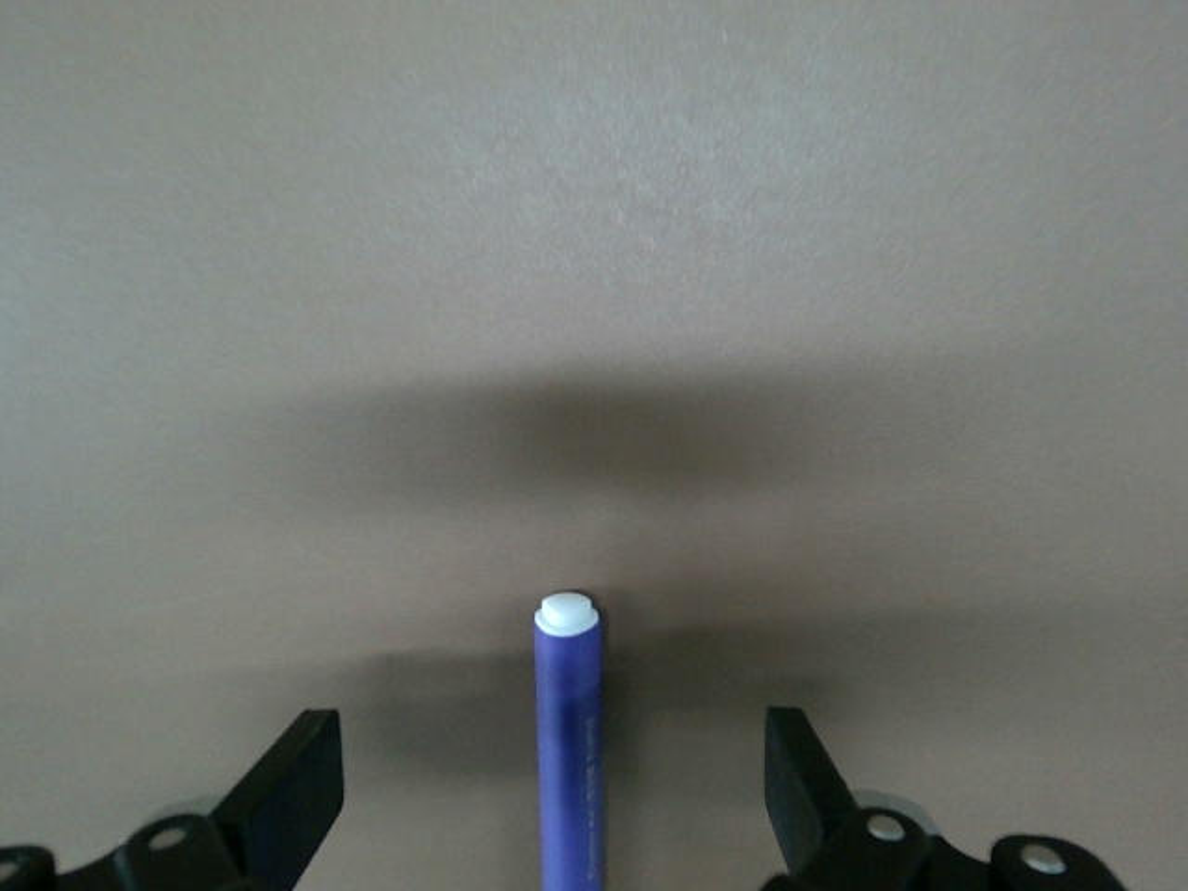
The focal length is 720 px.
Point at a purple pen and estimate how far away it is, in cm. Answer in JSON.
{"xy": [567, 630], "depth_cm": 16.4}
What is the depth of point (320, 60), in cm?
15.1
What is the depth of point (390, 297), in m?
0.161
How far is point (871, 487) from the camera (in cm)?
16.4
